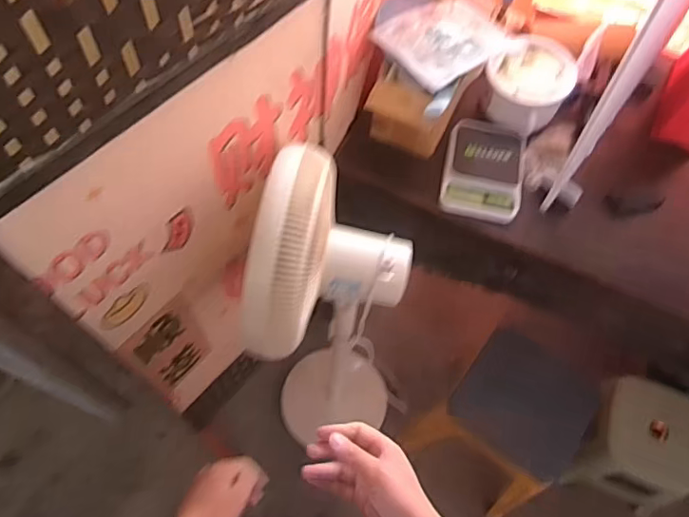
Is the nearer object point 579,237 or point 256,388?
point 579,237

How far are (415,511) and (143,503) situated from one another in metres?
1.34

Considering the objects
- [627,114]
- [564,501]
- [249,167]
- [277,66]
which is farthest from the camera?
[564,501]

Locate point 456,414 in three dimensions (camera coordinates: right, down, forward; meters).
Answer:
(0.261, 0.364, 1.264)

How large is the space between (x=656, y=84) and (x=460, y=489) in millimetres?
1180

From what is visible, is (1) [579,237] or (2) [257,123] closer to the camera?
(2) [257,123]

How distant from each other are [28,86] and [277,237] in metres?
0.32

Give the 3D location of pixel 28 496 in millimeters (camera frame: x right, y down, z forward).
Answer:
(-917, 691, 1556)

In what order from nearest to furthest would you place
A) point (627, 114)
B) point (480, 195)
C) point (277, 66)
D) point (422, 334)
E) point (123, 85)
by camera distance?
point (123, 85) → point (277, 66) → point (480, 195) → point (627, 114) → point (422, 334)

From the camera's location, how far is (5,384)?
1548 millimetres

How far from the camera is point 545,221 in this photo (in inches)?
41.18

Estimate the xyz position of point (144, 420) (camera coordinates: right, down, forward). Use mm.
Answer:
(-603, 489, 1624)

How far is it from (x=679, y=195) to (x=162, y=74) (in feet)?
3.24

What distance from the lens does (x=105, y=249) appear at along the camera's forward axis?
67.0 cm

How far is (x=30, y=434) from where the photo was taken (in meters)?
1.57

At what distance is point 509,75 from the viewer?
1.05m

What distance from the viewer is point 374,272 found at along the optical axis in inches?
31.95

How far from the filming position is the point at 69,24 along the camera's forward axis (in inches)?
17.87

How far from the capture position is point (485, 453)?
4.012ft

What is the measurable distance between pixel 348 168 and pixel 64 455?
1.22 m

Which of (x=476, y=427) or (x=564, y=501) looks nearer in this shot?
(x=476, y=427)

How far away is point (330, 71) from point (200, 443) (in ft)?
4.04

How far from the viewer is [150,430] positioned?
1.62 meters
